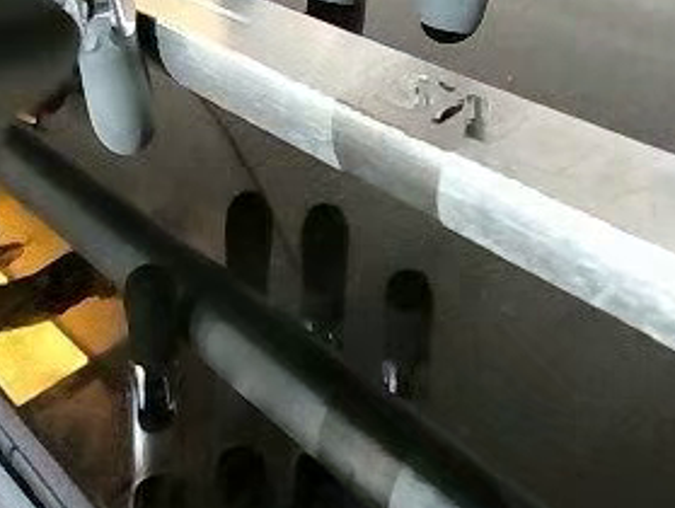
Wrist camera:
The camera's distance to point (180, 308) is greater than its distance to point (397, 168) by 53 millimetres.
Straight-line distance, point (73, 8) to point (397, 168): 48 millimetres.
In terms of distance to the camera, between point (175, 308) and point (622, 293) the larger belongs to point (175, 308).
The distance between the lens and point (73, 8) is 98 millimetres.
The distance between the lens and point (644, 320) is 86 millimetres.
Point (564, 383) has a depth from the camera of 132 millimetres.
